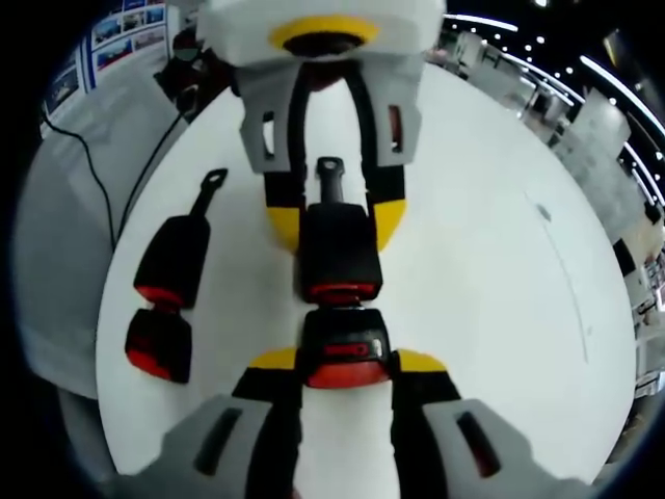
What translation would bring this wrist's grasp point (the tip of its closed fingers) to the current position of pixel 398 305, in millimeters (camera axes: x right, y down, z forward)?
(39, -25, 28)

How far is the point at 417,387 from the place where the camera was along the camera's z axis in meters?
0.069

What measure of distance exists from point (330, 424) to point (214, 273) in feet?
0.448

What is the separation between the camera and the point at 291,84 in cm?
8.0

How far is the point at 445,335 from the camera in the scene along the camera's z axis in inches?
5.69

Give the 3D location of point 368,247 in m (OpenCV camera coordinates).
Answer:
(0.018, -0.004, 0.140)

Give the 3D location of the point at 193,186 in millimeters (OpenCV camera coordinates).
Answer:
(-162, -76, 197)

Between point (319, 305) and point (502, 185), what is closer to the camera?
point (319, 305)

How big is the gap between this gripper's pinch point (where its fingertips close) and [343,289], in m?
0.041

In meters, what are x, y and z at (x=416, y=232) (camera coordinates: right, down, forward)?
(0.069, -0.020, 0.190)

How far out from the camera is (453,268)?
17.5 cm

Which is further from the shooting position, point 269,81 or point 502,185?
point 502,185

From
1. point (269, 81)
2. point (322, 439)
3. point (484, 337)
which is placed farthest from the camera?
point (484, 337)

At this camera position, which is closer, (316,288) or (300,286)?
(316,288)

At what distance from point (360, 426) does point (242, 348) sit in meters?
0.093

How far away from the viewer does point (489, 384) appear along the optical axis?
0.407ft

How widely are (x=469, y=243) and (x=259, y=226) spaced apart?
197 mm

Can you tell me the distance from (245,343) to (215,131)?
309mm

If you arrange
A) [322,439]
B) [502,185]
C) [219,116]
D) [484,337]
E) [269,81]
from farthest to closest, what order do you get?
[219,116], [502,185], [484,337], [322,439], [269,81]

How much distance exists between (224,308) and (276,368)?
0.260 ft

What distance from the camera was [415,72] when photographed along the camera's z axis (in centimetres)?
7.4

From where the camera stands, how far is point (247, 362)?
4.84 inches

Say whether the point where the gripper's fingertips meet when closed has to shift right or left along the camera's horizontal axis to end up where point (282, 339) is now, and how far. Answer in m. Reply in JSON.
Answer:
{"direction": "left", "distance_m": 0.042}

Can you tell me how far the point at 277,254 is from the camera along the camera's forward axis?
0.542ft

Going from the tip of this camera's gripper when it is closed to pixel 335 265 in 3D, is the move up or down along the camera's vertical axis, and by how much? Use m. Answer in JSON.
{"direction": "up", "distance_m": 0.055}

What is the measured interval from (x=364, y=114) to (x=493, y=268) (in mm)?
183

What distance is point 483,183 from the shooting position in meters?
0.252
